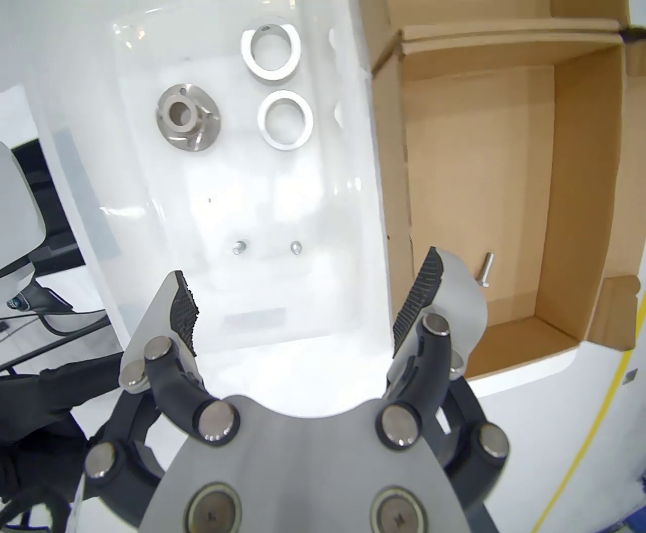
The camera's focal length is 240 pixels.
far object the tray at (242, 177) vs the surface at (142, 399): the tray at (242, 177)
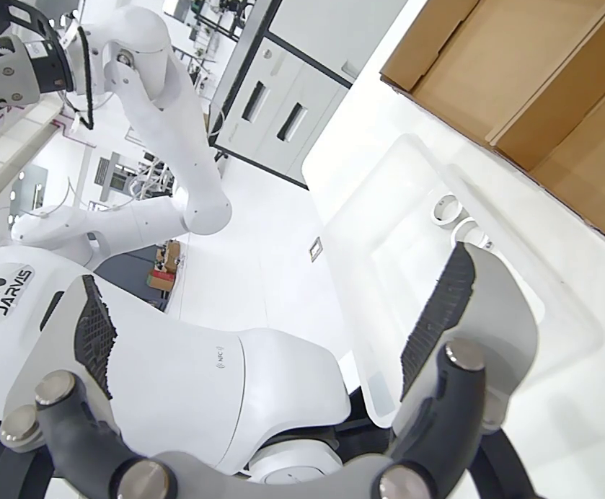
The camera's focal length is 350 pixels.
far object the surface at (306, 107) vs the surface at (512, 146): the surface at (306, 107)
